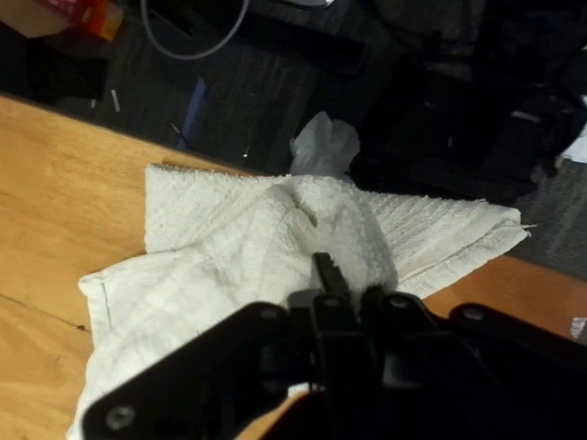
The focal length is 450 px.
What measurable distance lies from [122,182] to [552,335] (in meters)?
0.262

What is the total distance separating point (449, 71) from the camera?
1148mm

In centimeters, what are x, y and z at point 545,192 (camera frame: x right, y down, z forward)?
(65.3, -7.2, 122.4)

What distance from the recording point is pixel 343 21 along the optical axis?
1.181 m

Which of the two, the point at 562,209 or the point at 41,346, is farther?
the point at 562,209

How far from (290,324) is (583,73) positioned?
1.209 m

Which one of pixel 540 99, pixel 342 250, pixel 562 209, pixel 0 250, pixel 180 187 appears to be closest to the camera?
pixel 342 250

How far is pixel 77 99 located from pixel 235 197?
4.260ft

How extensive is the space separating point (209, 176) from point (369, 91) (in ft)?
3.345

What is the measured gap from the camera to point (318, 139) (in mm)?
1024

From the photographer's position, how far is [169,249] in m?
0.293

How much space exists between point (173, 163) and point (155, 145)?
1.7 centimetres

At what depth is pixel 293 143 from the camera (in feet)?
3.445

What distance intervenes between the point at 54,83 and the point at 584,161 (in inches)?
57.20

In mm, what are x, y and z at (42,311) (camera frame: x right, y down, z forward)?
(-190, 69, 326)

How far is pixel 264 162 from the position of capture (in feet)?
4.238

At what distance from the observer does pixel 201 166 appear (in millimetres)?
290

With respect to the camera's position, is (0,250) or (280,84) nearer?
(0,250)

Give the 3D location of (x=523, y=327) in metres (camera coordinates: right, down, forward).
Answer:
(0.059, 0.028, 0.120)

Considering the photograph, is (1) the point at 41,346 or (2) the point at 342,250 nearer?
(2) the point at 342,250

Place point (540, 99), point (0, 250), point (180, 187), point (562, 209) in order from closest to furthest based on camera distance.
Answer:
point (180, 187)
point (0, 250)
point (540, 99)
point (562, 209)

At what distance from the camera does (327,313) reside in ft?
0.403

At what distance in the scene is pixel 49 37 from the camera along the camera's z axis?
3.973 feet
